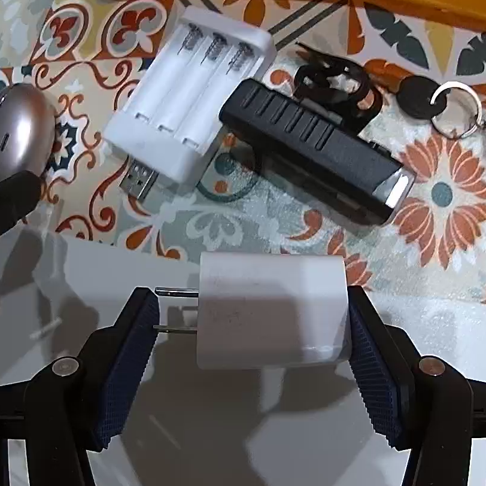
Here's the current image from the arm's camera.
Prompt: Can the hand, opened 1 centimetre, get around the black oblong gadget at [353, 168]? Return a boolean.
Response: false

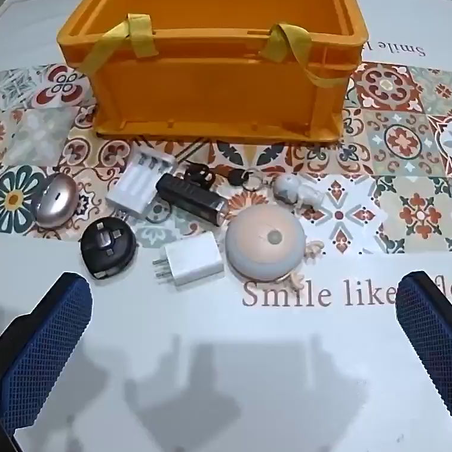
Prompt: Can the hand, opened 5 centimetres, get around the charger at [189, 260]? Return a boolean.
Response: true

